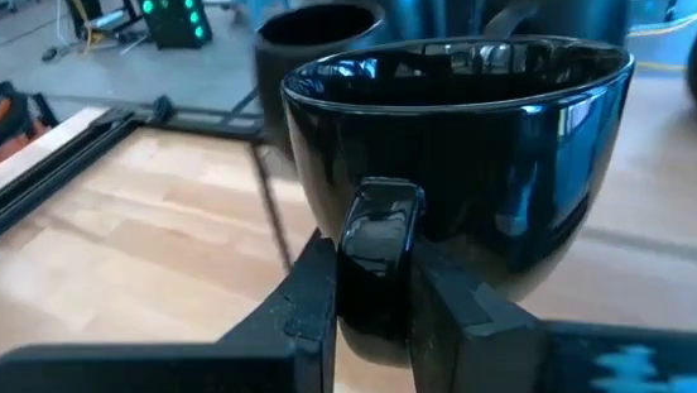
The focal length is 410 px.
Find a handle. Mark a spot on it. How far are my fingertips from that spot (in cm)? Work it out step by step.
Where the fingertips would meet: pixel (363, 255), depth ~ 10.9 cm
Handle: pixel (388, 206), depth ~ 9.7 cm
Ahead = object depth - fingertip depth = 9.7 - 10.9 = -1.2 cm
Right of the fingertips ~ 0.5 cm
Down from the fingertips ~ -1.3 cm
Straight-line distance = sqrt(ahead**2 + right**2 + down**2) = sqrt((-1.2)**2 + 0.5**2 + (-1.3)**2) = 1.8 cm
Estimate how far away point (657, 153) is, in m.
0.485
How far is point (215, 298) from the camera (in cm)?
43.2
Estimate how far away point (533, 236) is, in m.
0.106
